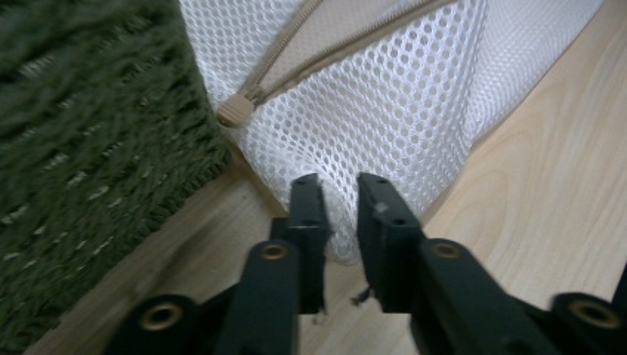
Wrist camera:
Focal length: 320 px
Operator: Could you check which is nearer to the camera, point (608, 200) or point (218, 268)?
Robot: Point (218, 268)
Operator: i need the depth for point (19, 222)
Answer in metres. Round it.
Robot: Around 0.07 m
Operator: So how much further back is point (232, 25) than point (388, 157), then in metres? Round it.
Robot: Around 0.05 m
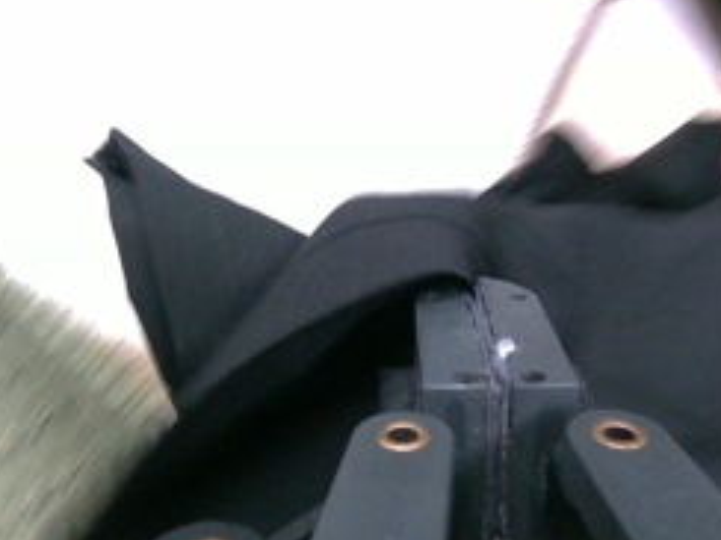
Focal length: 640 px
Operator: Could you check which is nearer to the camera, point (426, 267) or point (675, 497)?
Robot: Point (675, 497)
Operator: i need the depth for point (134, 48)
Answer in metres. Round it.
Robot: Around 0.39 m
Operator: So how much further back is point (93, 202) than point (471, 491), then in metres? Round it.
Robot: Around 0.24 m
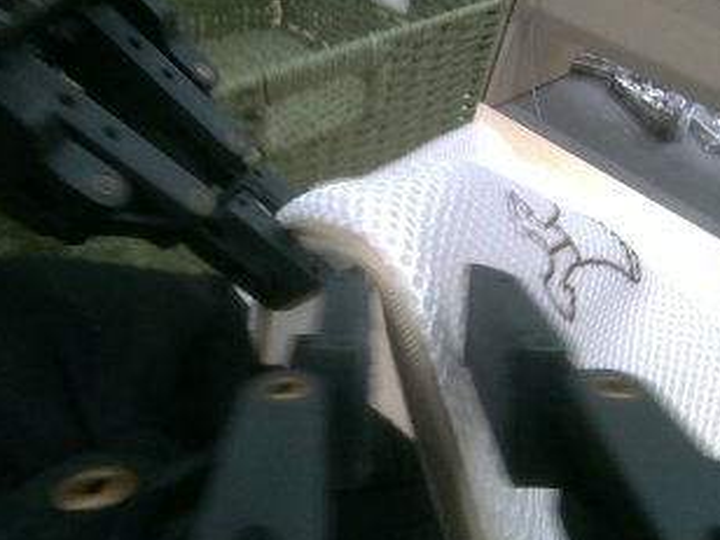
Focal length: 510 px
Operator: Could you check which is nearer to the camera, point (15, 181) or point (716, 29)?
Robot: Point (15, 181)
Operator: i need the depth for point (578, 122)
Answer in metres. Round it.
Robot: Around 1.54 m
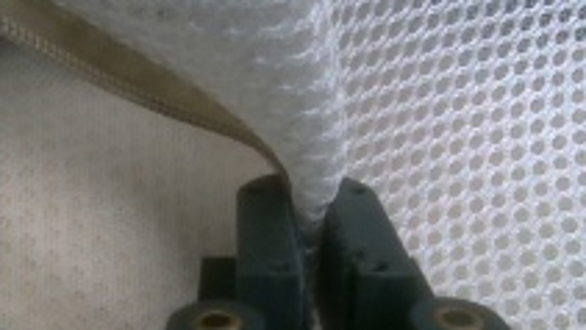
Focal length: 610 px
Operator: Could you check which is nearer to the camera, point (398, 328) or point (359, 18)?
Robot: Point (398, 328)
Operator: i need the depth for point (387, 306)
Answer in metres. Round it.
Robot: Around 0.08 m
